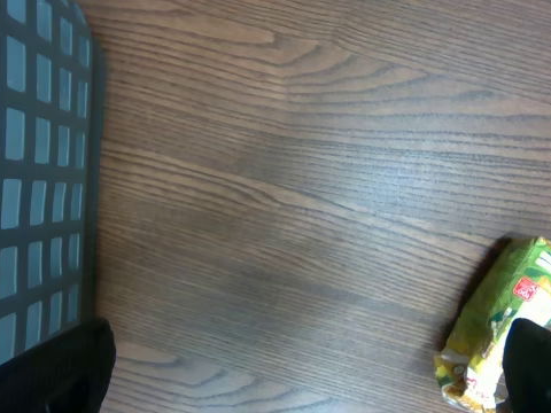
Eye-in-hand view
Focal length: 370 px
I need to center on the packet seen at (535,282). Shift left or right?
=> right
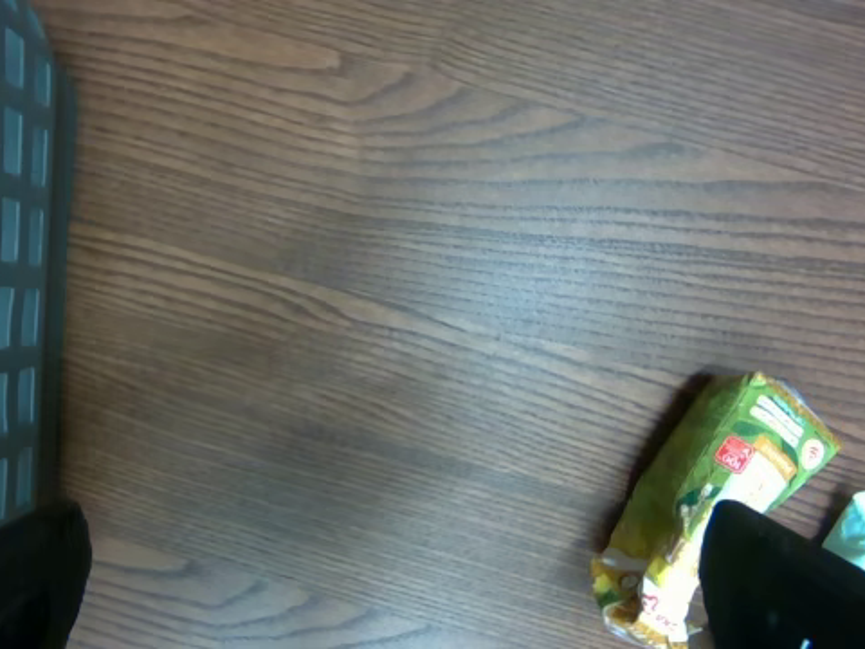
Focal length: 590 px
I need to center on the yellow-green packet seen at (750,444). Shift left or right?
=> right
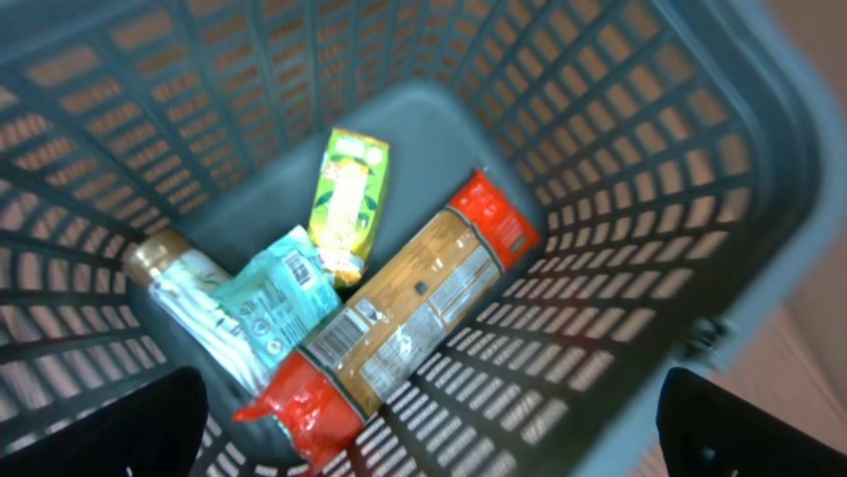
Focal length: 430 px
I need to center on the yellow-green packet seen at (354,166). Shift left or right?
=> left
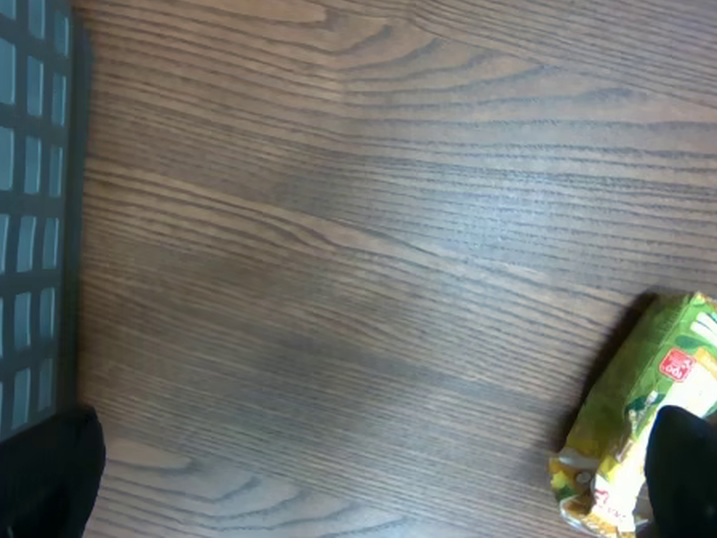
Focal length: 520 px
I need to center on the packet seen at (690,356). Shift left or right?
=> right
